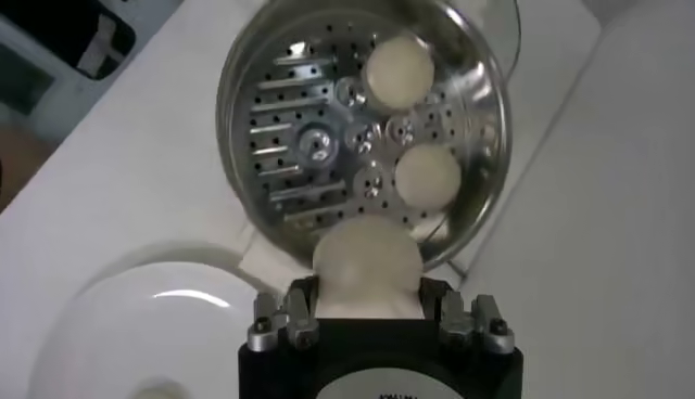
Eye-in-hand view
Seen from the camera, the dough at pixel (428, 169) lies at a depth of 38.6 cm.
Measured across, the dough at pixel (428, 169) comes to 7.2 cm.
